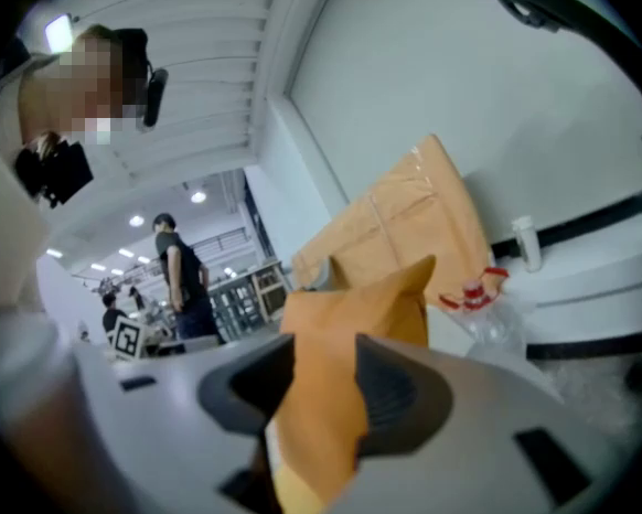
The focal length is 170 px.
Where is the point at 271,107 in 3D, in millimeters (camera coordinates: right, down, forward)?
(-525, -1572, 1351)

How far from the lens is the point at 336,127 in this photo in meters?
1.049

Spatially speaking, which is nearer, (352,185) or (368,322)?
(368,322)

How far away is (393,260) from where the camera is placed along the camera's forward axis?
79.6cm

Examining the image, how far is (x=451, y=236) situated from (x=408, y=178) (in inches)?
11.07

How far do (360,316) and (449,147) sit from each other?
2.726 ft

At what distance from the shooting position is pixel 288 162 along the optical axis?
1471 millimetres

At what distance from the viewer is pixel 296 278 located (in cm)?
226.6

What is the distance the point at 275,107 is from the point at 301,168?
0.789m

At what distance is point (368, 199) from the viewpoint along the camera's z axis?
0.794 m

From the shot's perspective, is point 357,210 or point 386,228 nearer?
point 386,228

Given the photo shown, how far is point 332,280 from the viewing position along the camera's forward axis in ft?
3.635

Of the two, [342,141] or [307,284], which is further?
[307,284]

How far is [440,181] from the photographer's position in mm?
474

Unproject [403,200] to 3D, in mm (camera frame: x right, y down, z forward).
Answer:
(346, -239, 635)

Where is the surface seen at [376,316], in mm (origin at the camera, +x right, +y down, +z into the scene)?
(72, 77, 202)

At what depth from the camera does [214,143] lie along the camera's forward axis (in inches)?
72.85

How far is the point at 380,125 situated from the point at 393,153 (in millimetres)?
195

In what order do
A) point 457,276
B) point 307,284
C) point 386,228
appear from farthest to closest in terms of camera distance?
1. point 307,284
2. point 386,228
3. point 457,276

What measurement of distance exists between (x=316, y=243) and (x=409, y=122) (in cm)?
110.8

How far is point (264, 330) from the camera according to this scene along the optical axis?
1932mm

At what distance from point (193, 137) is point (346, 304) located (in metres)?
2.684

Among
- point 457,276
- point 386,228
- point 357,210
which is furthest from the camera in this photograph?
point 357,210
